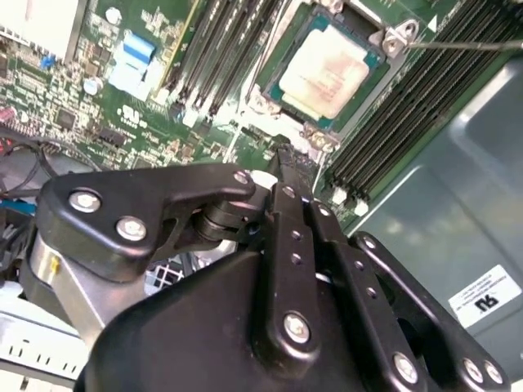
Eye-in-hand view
**Tell me how wide the chip is. No need to be exact. Write numbers in words.**
Four centimetres

**closer one? the chip / the thin metal lever**
The thin metal lever

